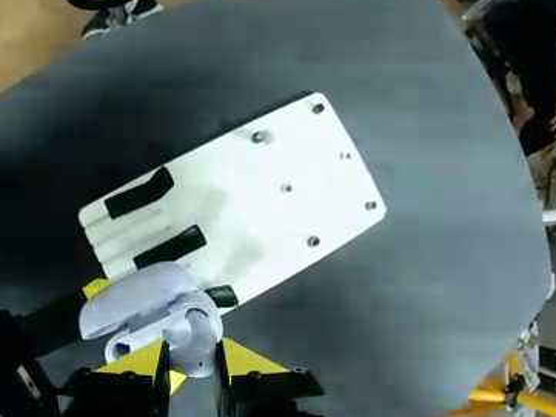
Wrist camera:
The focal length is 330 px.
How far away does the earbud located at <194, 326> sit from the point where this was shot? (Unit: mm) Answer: 106
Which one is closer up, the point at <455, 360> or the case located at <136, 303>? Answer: case located at <136, 303>
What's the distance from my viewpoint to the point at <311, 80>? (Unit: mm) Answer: 371
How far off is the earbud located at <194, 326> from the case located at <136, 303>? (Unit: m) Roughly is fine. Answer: 0.02
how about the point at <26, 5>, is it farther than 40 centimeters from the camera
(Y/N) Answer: Y
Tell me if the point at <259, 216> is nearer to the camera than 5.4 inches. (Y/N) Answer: N
